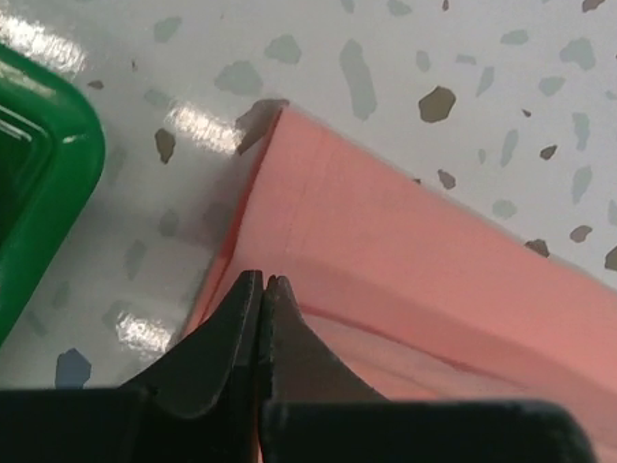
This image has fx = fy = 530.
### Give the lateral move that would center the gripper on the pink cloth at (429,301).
6.9 cm right

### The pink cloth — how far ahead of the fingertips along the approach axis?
About 4.4 cm

